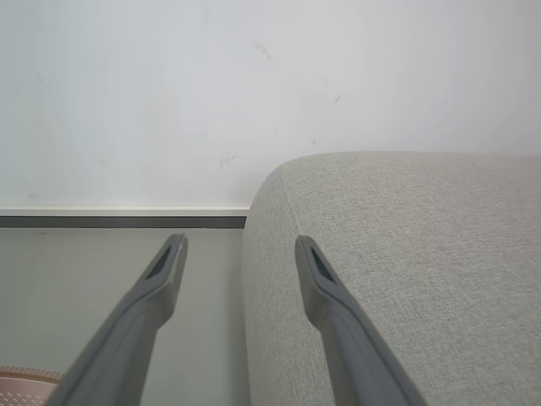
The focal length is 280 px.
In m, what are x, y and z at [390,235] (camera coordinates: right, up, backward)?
(0.102, -0.029, -0.245)

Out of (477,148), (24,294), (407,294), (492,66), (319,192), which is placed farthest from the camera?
(477,148)

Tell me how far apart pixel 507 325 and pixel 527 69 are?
0.675 metres

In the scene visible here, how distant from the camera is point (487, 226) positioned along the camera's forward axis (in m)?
0.249

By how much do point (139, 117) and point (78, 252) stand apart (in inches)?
14.31

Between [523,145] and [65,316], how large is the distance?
1.111 meters

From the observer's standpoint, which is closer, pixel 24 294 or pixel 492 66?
pixel 24 294

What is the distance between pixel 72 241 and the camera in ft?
2.126

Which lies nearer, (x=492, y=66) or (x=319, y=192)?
(x=319, y=192)

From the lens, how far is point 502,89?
2.056 feet

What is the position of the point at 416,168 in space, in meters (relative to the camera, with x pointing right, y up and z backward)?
(0.171, 0.040, -0.343)

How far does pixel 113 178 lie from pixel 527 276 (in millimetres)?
709

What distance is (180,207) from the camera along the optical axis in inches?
27.36

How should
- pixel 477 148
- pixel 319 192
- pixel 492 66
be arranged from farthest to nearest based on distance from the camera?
pixel 477 148 → pixel 492 66 → pixel 319 192

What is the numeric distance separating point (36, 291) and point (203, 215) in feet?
1.319

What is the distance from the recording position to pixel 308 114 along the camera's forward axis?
0.608 meters

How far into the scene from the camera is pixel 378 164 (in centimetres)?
35.6

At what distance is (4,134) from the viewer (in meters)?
0.531

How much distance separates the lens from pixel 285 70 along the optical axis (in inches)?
21.70

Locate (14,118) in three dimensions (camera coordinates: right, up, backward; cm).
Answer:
(-53.0, 17.8, -51.9)

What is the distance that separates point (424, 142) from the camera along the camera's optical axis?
681 millimetres

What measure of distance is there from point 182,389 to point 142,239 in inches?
15.42

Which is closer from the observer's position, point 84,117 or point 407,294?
point 407,294
